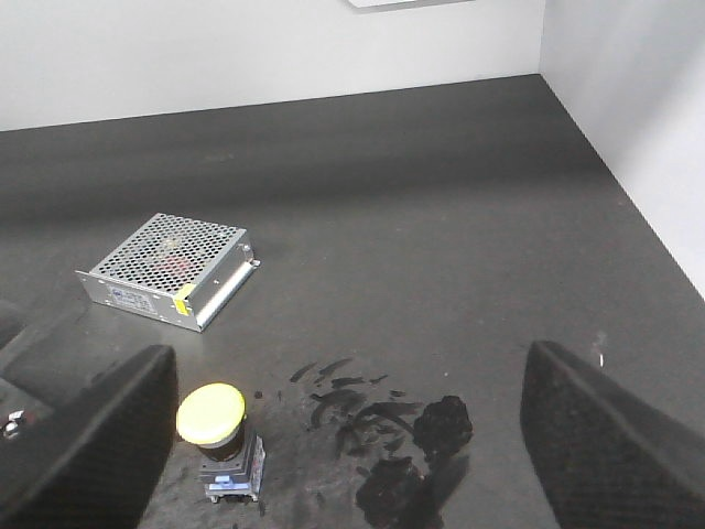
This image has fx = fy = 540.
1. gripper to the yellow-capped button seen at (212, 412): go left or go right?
Should be left.
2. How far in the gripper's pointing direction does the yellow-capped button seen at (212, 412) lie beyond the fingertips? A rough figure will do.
Around 0.16 m forward.
